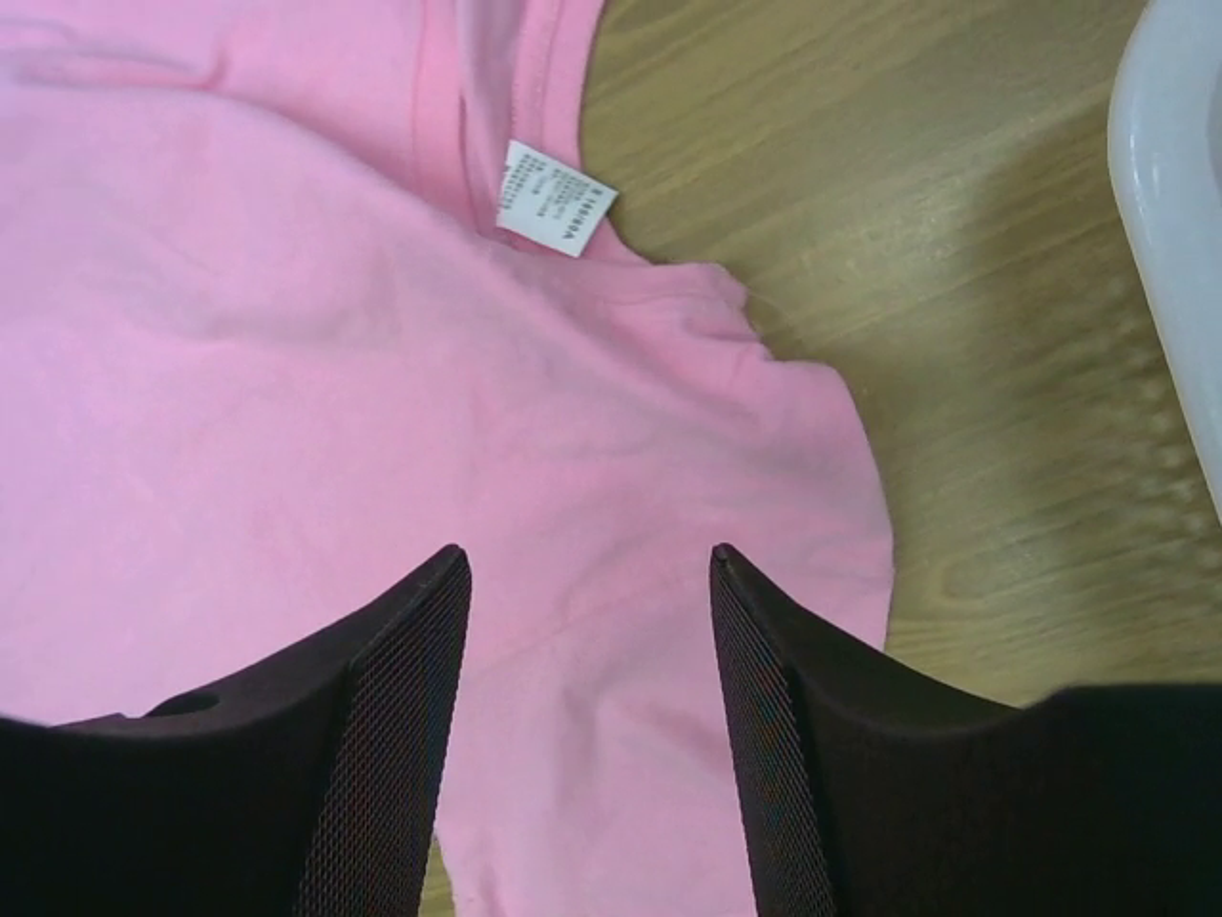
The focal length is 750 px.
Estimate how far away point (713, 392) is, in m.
0.255
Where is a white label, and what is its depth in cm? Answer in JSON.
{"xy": [554, 205], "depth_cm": 25.7}
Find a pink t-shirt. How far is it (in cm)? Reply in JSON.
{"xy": [291, 373], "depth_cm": 30.5}
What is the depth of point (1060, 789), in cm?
3.7
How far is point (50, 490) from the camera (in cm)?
35.8
